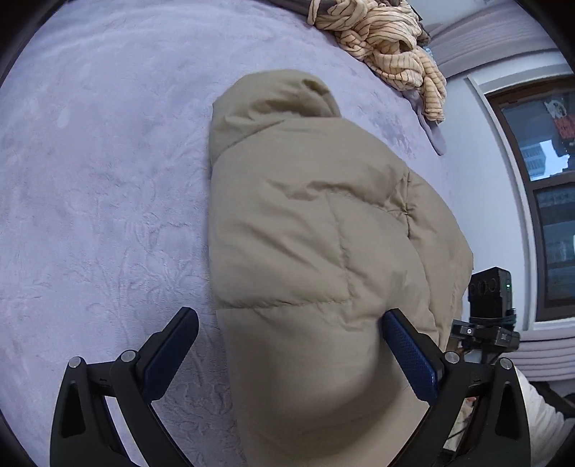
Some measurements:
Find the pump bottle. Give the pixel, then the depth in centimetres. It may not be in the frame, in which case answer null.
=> null
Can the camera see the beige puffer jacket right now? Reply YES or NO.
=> YES
